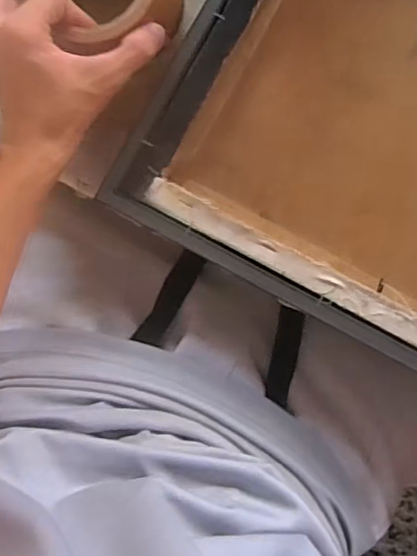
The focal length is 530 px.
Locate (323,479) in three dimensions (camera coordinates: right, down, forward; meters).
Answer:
(0.096, 0.159, 0.438)

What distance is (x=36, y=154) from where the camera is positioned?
350 mm

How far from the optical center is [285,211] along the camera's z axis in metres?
0.398

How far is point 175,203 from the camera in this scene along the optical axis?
0.387 m

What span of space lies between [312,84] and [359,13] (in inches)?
2.62

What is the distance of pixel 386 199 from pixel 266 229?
0.097 metres

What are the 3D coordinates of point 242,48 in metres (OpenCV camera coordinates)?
(0.027, -0.181, 0.394)

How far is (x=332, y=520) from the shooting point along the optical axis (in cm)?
44.0

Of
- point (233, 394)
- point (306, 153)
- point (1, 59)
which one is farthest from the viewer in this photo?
point (233, 394)

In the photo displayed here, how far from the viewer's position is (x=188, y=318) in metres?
0.455

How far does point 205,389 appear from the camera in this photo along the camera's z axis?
1.413ft

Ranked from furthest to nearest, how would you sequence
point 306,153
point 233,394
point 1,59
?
point 233,394
point 306,153
point 1,59

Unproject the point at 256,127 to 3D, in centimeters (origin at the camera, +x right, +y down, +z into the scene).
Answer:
(3.8, -11.9, 39.9)

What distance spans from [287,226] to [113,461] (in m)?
0.195

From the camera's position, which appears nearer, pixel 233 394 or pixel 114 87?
pixel 114 87

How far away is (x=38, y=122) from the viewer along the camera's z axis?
0.346 m

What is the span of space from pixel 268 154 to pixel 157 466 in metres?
0.230

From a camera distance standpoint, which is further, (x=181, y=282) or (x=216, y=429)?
(x=181, y=282)

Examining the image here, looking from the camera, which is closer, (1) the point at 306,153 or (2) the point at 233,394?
(1) the point at 306,153

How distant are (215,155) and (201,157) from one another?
11mm

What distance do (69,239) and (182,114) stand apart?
0.155 m

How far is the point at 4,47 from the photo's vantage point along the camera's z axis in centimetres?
33.8

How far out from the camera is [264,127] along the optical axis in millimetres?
398
